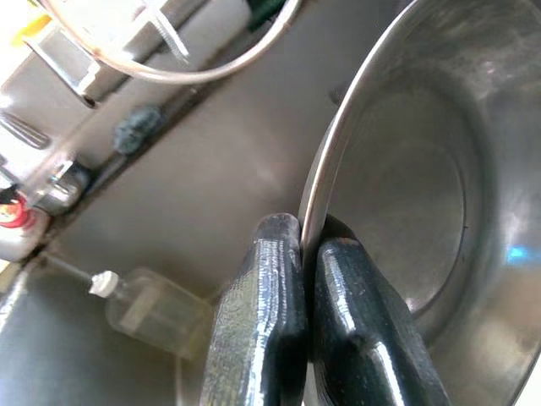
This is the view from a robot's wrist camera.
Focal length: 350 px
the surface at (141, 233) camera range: 16 inches.
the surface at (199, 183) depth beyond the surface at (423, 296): 9 inches.
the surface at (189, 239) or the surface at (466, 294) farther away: The surface at (189, 239).
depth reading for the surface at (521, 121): 6 inches.
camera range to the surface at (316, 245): 3 inches.
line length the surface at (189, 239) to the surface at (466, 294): 13 inches.
